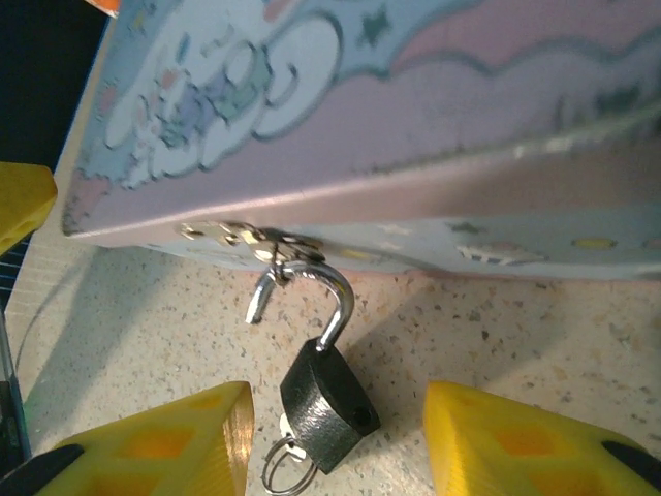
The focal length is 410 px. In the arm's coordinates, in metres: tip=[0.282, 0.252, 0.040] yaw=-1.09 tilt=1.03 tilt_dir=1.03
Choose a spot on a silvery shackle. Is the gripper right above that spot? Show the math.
Silvery shackle: pixel (340, 299)
Going straight down, the gripper lands at: (412, 402)
Error right in the picture ≈ -0.004 m
Error up in the picture ≈ 0.026 m
Picture right, in the arm's axes = (cos(yaw), sin(yaw)) = (cos(-1.09), sin(-1.09)) = (0.462, -0.887)
Picture up, in the arm's axes = (-sin(yaw), cos(yaw)) = (0.887, 0.462)
Move = error right × picture right + error up × picture up = -0.004 × (0.462, -0.887) + 0.026 × (0.887, 0.462) = (0.021, 0.016) m
Goal = tip + move = (0.282, 0.252) + (0.021, 0.016) = (0.303, 0.268) m
Length of the move = √(0.021² + 0.016²) = 0.026 m
Lined up (within 0.02 m)? 0.026 ≥ 0.02, so no
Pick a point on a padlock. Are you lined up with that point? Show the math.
Padlock: pixel (328, 399)
Going straight down, the gripper lands at: (412, 402)
Error right in the picture ≈ -0.015 m
Error up in the picture ≈ 0.001 m
Picture right, in the arm's axes = (cos(yaw), sin(yaw)) = (cos(-1.09), sin(-1.09)) = (0.462, -0.887)
Picture up, in the arm's axes = (-sin(yaw), cos(yaw)) = (0.887, 0.462)
Move = error right × picture right + error up × picture up = -0.015 × (0.462, -0.887) + 0.001 × (0.887, 0.462) = (-0.006, 0.014) m
Goal = tip + move = (0.282, 0.252) + (-0.006, 0.014) = (0.276, 0.266) m
Length of the move = √((-0.006)² + 0.014²) = 0.015 m
Lined up (within 0.02 m)? 0.015 < 0.02, so yes
